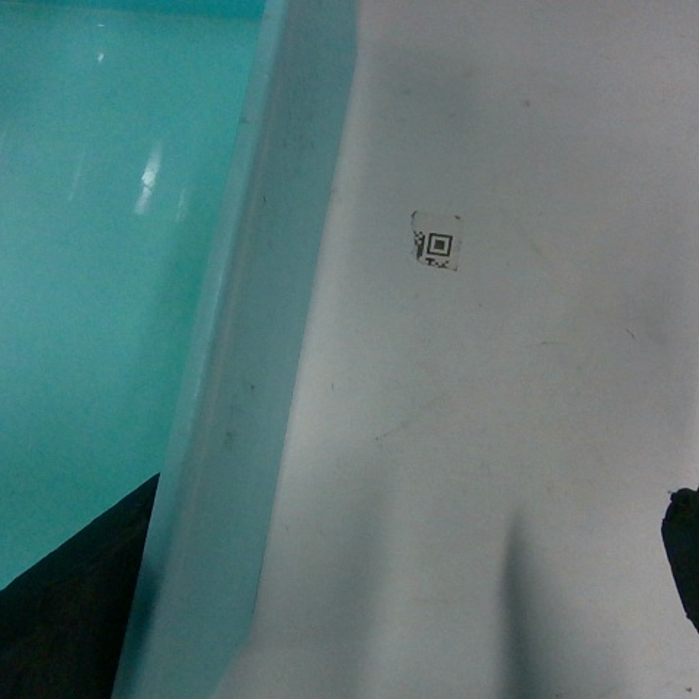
Pointing the fingers straight at the small square black-and-white code sticker at (439, 242) calls for a shift of 1.1cm right and 0.9cm up.
The remaining forward travel before the fingers are even with the small square black-and-white code sticker at (439, 242) is 10.6cm.
